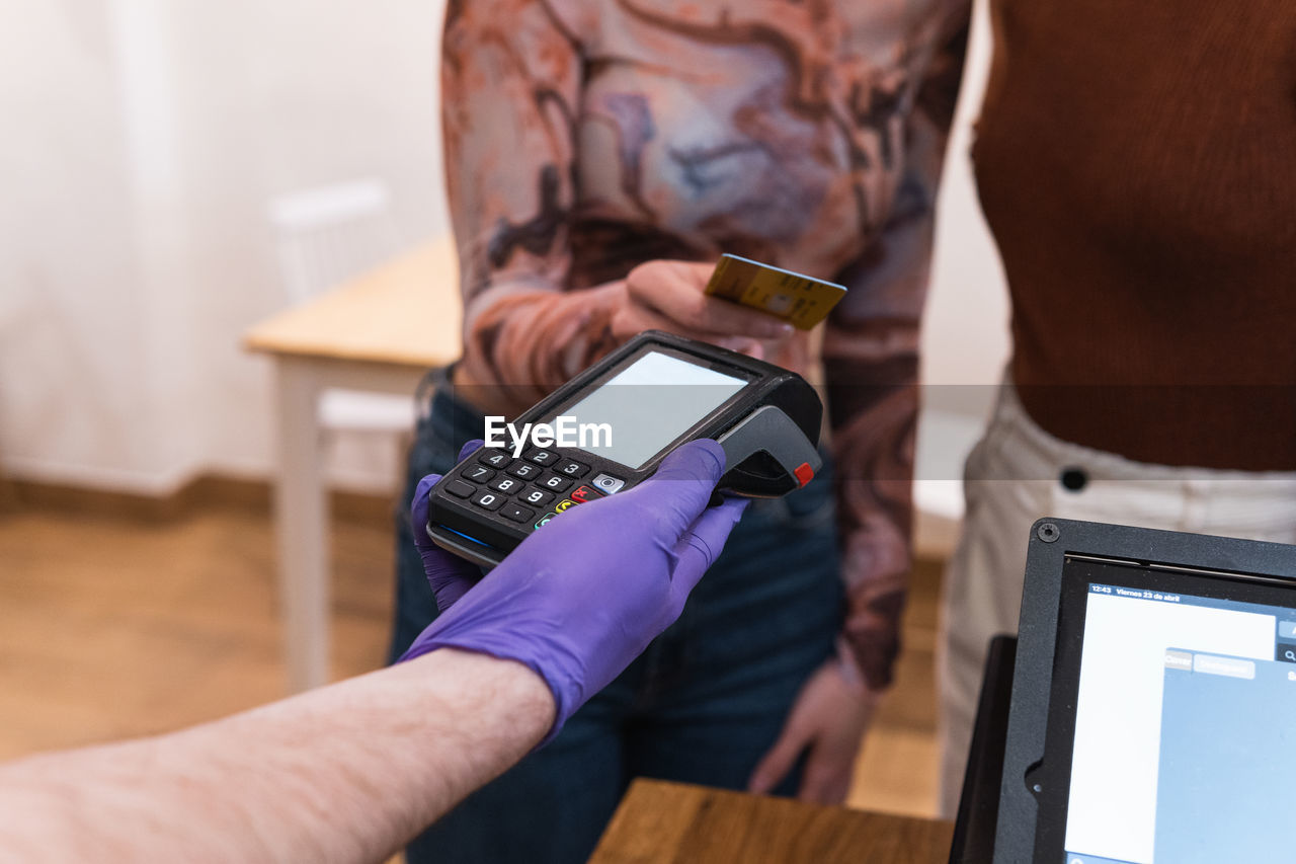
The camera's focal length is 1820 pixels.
> distance camera the gold credit card
(in centimeters)
93.9 cm
> which is deeper the spot at pixel column 557, row 90 or the purple latex glove at pixel column 595, row 580
the spot at pixel column 557, row 90
> Estimate the distance from the camera to the white chair. (in centimeters)
312.5 cm
> How far does the spot at pixel column 1079, row 566 lie from the point of view of this shot in centimeters?
86.6 cm
> how far away is the spot at pixel column 834, row 498 from the camera in this shot
(in centimeters)
140.8 cm
> What's the range from the camera to the spot at pixel column 422, row 154 in centimeters?
323.9 cm
